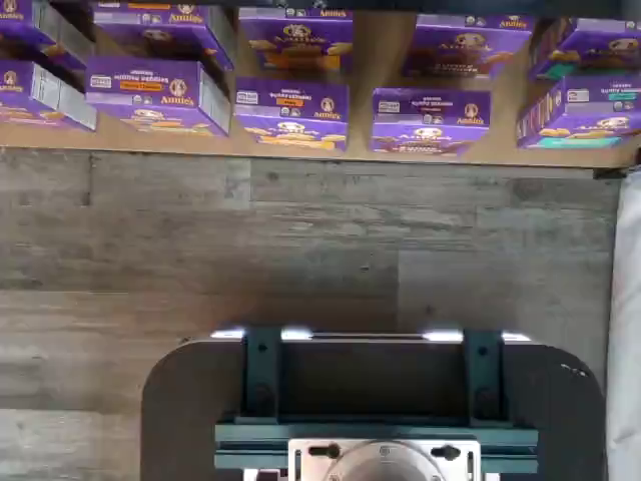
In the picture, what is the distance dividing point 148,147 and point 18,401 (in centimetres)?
49.4

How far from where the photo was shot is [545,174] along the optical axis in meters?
1.011

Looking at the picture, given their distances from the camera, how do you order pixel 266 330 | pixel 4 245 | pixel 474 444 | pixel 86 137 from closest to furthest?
pixel 474 444, pixel 266 330, pixel 86 137, pixel 4 245

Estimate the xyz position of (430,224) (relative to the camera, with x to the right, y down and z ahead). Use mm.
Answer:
(171, -44, 1018)

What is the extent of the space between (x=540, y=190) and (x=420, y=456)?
0.577 m

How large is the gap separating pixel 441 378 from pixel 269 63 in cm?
52.9

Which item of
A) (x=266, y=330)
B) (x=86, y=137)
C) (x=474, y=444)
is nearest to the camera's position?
(x=474, y=444)

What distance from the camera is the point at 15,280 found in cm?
104.5

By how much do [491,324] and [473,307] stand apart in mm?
41

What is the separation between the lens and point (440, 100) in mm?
735

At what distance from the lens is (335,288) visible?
102.2 centimetres

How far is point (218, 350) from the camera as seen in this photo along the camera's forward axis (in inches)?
26.88

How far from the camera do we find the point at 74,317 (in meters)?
1.040

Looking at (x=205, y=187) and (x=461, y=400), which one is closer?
(x=461, y=400)

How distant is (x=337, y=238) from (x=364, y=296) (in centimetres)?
10.7

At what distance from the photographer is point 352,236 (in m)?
1.021

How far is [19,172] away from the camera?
104.3 centimetres

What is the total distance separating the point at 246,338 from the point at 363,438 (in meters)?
0.163

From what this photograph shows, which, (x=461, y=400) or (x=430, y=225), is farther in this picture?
(x=430, y=225)

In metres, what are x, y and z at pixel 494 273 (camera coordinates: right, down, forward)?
(0.278, 0.036, 1.016)

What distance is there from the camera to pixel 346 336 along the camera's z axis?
0.731 meters

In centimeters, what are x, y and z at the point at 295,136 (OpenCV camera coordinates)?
(-4.6, -15.9, 83.6)

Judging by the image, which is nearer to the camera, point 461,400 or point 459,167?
point 461,400
